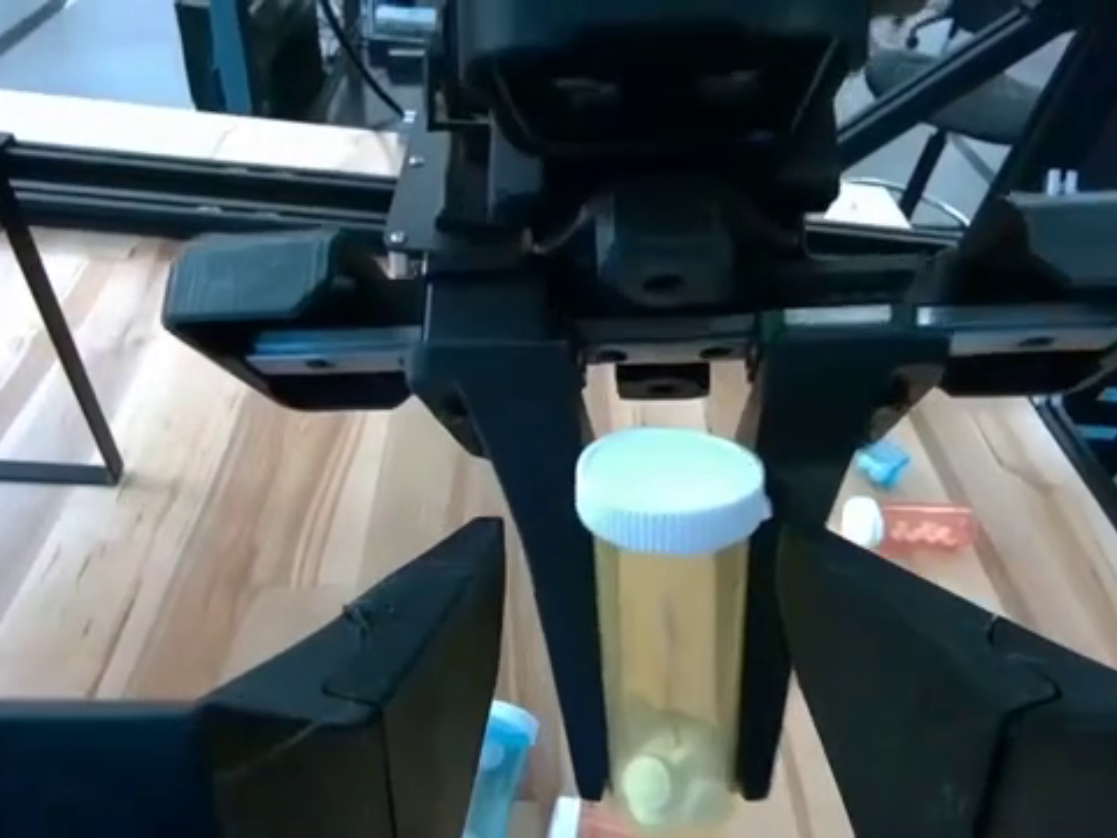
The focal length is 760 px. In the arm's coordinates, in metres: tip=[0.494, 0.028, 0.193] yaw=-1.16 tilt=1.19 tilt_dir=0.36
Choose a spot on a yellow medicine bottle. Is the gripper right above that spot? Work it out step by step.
Yellow medicine bottle: at (666, 641)
Where the gripper would land: (656, 556)
Offset right in the picture ≈ 0.003 m
Offset up in the picture ≈ -0.008 m
Picture right, in the arm's axes = (cos(yaw), sin(yaw)) = (cos(-1.16), sin(-1.16)) = (0.399, -0.917)
Picture up, in the arm's axes = (-sin(yaw), cos(yaw)) = (0.917, 0.399)
Move = offset right × picture right + offset up × picture up = 0.003 × (0.399, -0.917) + (-0.008) × (0.917, 0.399) = (-0.006, -0.006) m
New position = tip + move = (0.494, 0.028) + (-0.006, -0.006) = (0.488, 0.022) m
Distance to move = √((-0.006)² + (-0.006)²) = 0.008 m
Lined up (within 0.02 m)? 0.008 < 0.02, so yes
